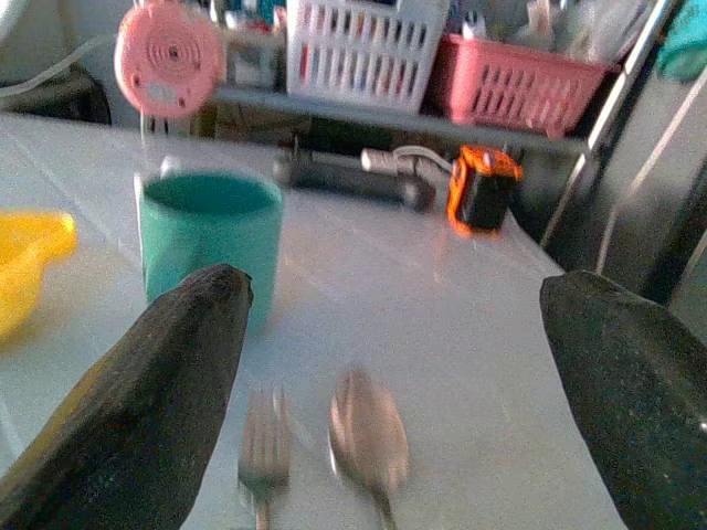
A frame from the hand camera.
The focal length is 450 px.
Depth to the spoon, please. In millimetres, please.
212 millimeters.
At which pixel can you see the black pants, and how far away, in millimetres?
I can't spot any black pants.
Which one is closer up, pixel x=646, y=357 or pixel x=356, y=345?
Pixel x=646, y=357.
